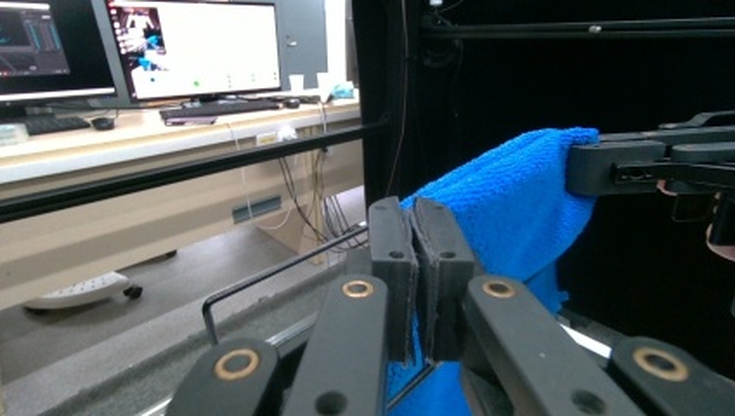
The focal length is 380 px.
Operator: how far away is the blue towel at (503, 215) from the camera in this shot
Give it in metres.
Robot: 0.162 m
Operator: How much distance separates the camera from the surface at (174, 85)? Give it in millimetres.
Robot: 1477 mm
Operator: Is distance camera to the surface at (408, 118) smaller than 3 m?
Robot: yes
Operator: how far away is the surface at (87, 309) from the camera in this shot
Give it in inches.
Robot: 59.7 in
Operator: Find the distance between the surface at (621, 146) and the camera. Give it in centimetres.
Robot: 17.3 cm
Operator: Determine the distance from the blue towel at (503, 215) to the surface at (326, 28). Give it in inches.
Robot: 198.8 in
